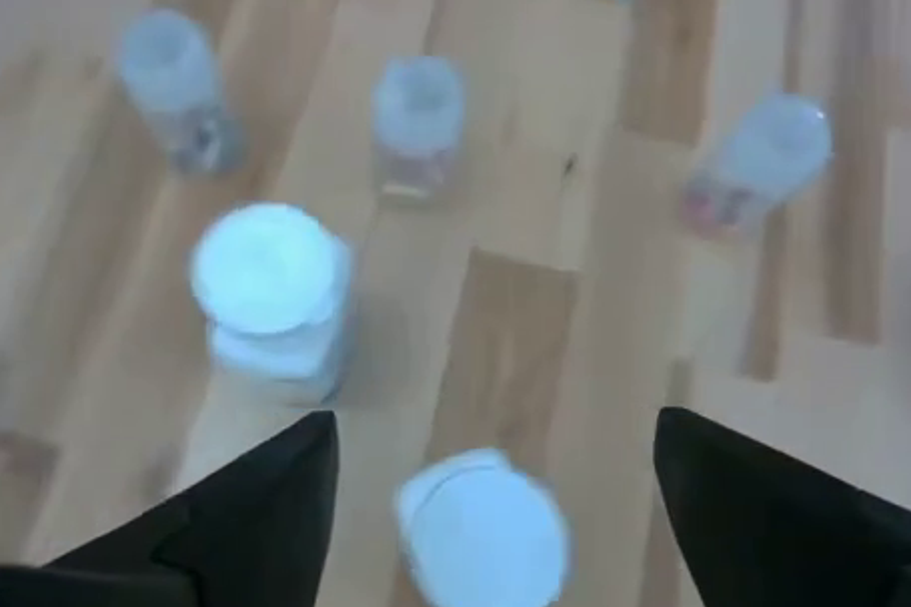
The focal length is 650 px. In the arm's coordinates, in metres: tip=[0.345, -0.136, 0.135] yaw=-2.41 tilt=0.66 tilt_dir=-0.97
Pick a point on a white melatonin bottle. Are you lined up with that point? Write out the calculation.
White melatonin bottle: at (481, 543)
Spot straight below the gripper: (455, 471)
Error right in the image ≈ 0.006 m
Error up in the image ≈ -0.017 m
Image right, in the arm's axes = (cos(yaw), sin(yaw)) = (cos(-2.41), sin(-2.41)) = (-0.744, -0.668)
Image up, in the arm's axes = (-sin(yaw), cos(yaw)) = (0.668, -0.744)
Move = error right × image right + error up × image up = 0.006 × (-0.744, -0.668) + (-0.017) × (0.668, -0.744) = (-0.016, 0.009) m
Goal = tip + move = (0.345, -0.136) + (-0.016, 0.009) = (0.329, -0.127) m
Length of the move = √((-0.016)² + 0.009²) = 0.018 m
Lined up (within 0.02 m)? 0.018 < 0.02, so yes
